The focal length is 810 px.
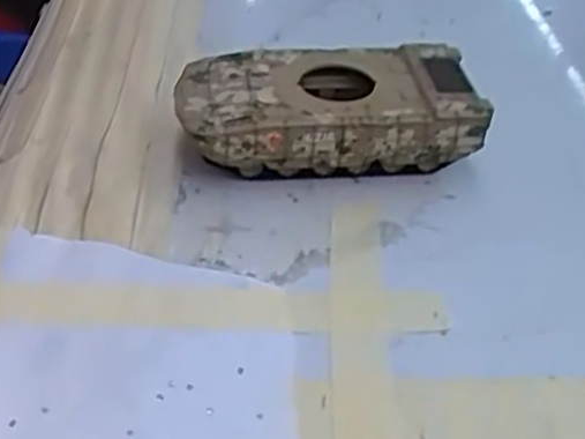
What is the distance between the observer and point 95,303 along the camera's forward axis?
0.21 meters

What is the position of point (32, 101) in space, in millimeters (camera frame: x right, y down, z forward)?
(-91, -42, 283)

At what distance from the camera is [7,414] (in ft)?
0.61

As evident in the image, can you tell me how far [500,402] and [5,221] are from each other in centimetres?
14.6

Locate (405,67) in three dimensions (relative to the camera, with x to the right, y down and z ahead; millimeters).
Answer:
(39, -52, 279)

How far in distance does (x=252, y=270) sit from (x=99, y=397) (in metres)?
0.06

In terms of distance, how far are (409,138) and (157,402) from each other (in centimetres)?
11.6

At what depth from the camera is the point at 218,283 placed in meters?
0.23

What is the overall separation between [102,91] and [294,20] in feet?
0.44

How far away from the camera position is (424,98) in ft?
0.86

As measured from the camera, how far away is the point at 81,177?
0.825 feet

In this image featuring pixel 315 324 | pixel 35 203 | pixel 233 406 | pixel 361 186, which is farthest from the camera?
pixel 361 186

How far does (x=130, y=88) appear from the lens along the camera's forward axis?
28.7 centimetres

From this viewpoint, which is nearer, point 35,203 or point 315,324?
point 315,324

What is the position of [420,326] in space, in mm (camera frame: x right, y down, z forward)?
(35, 29, 219)

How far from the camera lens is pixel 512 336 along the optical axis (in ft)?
0.72

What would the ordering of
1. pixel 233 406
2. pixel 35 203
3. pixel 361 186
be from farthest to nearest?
1. pixel 361 186
2. pixel 35 203
3. pixel 233 406

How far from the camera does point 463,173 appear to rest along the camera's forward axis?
27.1cm

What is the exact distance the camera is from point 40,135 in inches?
10.28

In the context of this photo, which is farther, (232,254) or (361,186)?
(361,186)

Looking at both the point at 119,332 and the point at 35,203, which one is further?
the point at 35,203

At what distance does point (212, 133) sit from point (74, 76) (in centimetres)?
7.2
